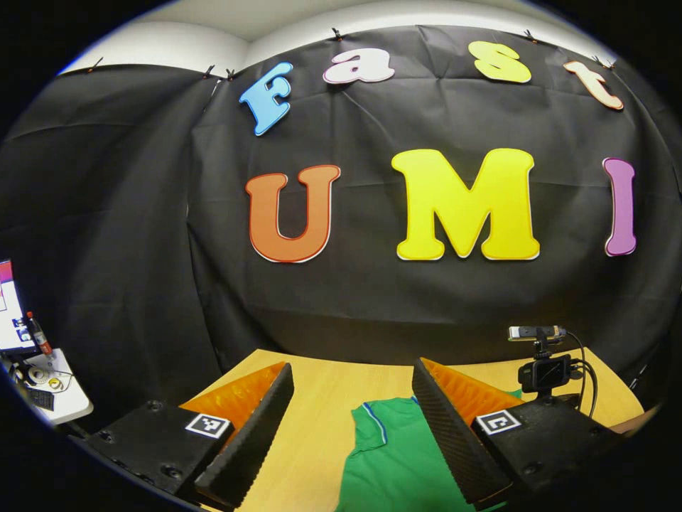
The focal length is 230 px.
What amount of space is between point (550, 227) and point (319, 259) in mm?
627

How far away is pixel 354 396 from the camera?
17.23 inches

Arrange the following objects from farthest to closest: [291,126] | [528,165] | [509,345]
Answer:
[291,126], [509,345], [528,165]

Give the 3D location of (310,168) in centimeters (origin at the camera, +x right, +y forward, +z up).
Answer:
(-8.7, 58.6, 27.5)

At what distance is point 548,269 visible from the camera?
16.16 inches

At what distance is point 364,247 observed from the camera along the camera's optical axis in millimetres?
549

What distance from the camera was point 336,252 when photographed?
570 mm

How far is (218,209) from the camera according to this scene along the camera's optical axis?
0.663 metres

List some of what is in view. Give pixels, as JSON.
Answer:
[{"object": "shirt", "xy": [396, 455]}, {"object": "stand", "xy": [545, 370]}]

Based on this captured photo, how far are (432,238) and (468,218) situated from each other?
104 millimetres

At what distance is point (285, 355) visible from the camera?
0.618 metres

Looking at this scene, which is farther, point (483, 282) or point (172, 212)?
point (172, 212)

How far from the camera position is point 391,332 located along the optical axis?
54.2cm

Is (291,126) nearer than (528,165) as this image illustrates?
No

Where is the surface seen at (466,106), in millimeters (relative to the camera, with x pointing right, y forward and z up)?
(322, 413, 460)

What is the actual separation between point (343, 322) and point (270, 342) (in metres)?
0.287

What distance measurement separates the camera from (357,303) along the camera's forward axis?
0.560m

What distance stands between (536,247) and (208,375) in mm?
1234
